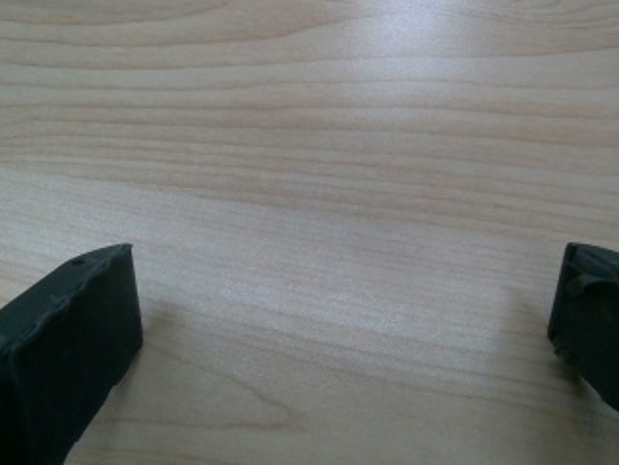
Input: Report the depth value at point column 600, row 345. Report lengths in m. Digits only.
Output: 0.071
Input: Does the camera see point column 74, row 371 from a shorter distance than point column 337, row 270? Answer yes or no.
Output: Yes.
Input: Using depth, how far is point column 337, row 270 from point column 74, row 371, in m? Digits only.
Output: 0.059
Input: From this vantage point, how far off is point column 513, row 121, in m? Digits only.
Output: 0.124
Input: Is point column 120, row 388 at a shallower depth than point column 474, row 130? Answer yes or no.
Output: Yes.
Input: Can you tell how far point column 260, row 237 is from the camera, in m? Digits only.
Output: 0.107
